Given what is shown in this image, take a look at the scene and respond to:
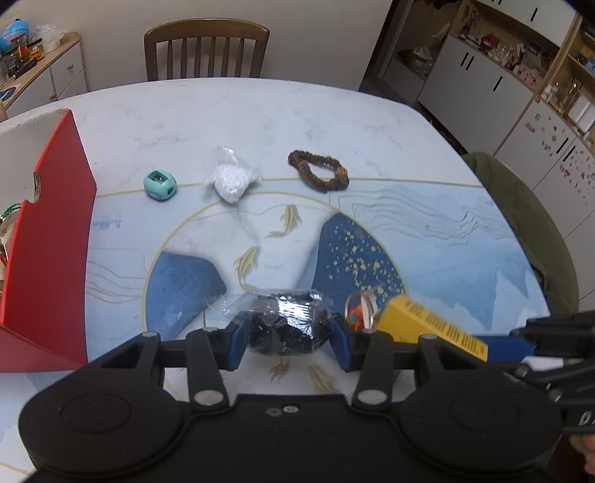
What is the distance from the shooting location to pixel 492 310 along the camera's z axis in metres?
0.28

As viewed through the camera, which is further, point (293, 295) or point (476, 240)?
point (476, 240)

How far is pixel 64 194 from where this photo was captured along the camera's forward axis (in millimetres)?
171

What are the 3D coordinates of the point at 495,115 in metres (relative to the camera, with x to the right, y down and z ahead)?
(1.494, -1.021, 1.440)

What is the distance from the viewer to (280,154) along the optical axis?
1.121 feet

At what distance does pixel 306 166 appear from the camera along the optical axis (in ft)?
1.04

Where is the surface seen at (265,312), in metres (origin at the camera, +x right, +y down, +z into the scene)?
(-0.013, 0.029, 0.135)

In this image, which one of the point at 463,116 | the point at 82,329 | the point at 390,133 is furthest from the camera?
the point at 463,116

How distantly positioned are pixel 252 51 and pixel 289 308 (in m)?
1.07

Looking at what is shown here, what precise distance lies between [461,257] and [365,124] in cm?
28.1

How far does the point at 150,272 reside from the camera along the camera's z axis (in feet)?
0.73

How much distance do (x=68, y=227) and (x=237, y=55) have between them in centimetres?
97.5

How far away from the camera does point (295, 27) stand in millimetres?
854

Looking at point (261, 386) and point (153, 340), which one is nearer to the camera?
point (153, 340)

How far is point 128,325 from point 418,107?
2801 millimetres

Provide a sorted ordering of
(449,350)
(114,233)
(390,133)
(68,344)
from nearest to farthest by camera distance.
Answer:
(449,350)
(68,344)
(114,233)
(390,133)

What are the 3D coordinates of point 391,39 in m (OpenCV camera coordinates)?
(1.049, -2.268, 2.140)

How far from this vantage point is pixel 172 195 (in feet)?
0.89

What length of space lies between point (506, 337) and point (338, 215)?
0.21 metres

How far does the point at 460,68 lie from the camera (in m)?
1.57

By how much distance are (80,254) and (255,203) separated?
0.19 meters

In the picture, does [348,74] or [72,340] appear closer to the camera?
[72,340]

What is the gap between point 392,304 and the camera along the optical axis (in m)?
0.15
